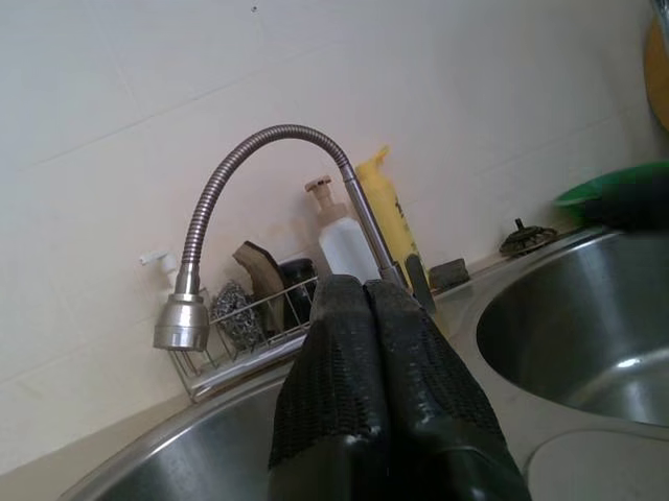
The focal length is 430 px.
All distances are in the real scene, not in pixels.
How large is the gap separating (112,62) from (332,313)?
0.572 metres

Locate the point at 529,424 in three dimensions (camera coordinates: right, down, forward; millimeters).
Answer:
(112, 100, 246)

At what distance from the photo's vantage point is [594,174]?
23.78 inches

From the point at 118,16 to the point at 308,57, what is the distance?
0.768ft

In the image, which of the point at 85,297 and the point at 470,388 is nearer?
the point at 470,388

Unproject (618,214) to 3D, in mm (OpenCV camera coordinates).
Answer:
(328, -44, 490)

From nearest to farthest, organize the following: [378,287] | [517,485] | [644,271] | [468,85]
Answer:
[517,485], [378,287], [644,271], [468,85]

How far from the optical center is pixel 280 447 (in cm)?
6.2

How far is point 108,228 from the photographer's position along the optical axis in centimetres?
52.7

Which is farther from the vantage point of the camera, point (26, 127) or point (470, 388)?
point (26, 127)

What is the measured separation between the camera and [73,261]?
0.524 metres

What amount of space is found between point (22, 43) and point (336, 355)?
631 mm

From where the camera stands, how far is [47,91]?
19.97 inches

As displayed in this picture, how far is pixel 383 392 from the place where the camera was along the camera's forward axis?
6.3 centimetres

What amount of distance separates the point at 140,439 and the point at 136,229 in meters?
0.247

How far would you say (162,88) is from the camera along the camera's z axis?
1.720 ft

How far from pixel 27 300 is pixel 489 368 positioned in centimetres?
53.6

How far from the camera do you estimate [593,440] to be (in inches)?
8.42

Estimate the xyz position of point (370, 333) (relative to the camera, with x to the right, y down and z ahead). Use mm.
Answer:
(6, 14, 71)

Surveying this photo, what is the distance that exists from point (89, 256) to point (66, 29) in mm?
274

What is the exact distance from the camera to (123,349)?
0.538 metres

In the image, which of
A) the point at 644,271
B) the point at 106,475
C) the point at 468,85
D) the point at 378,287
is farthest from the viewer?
the point at 468,85

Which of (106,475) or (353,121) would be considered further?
(353,121)
